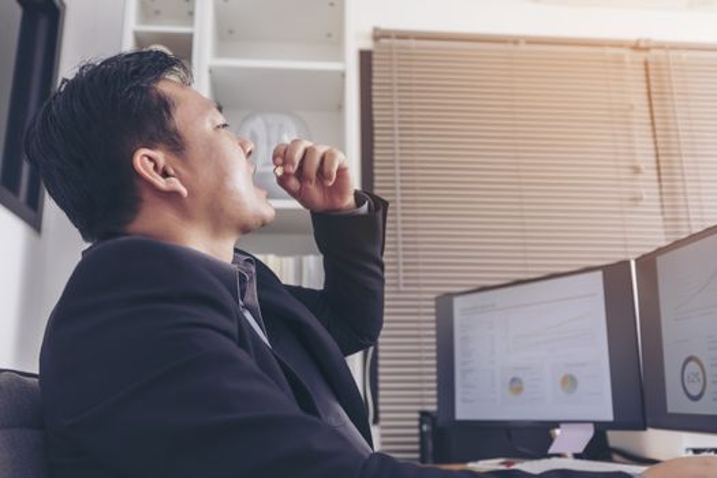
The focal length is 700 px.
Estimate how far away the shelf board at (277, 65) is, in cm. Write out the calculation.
Opposite edges: (210, 62), (344, 67)
Physical span ≈ 36.2 cm
Span in the image = √((344 − 210)² + (67 − 62)²) = 134 px
Depth = focal length × physical span / span in the image = 700 × 36.2 / 134 = 189.1 cm
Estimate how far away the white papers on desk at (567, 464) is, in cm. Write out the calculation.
Opposite edges: (466, 464), (645, 466)
Physical span ≈ 33.9 cm
Span in the image = √((645 − 466)² + (466 − 464)²) = 179 px
Depth = focal length × physical span / span in the image = 700 × 33.9 / 179 = 132.6 cm
